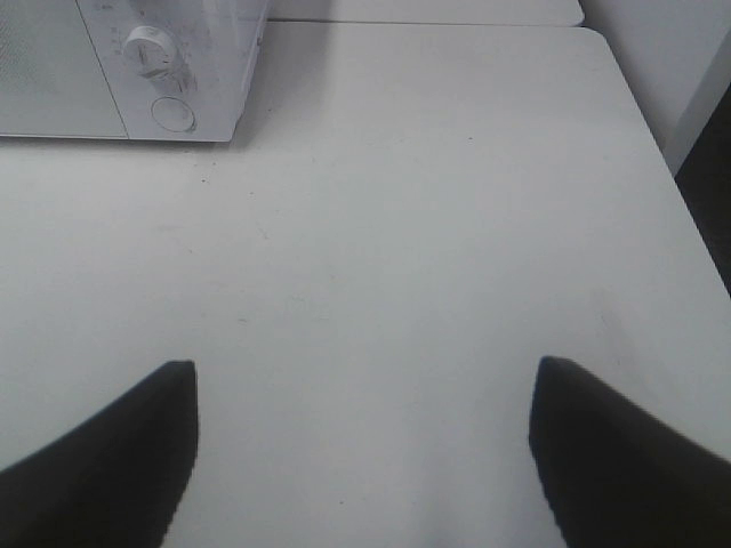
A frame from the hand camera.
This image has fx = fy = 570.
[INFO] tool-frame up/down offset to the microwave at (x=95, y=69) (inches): up 1.7
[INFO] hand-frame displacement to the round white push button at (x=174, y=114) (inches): left 6.2 / up 0.2 / forward 16.2
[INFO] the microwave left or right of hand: left
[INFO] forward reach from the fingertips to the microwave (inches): 15.4
